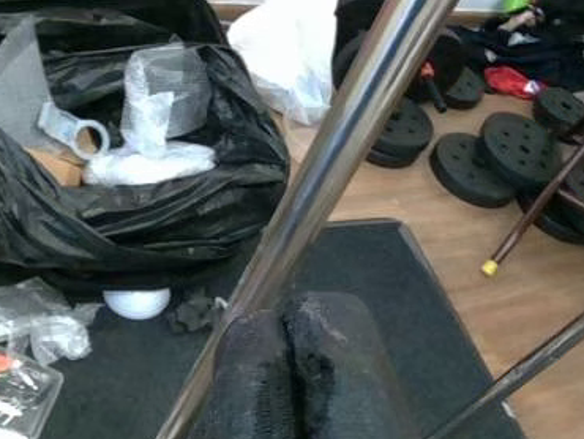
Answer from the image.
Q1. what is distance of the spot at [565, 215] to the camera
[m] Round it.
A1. Roughly 1.3 meters

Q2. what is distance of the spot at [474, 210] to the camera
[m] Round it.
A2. Roughly 1.4 meters

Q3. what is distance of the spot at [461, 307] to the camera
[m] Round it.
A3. Roughly 1.2 meters

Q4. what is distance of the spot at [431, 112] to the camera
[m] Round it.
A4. Roughly 1.5 meters

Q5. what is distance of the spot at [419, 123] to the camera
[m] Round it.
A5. Roughly 1.4 meters

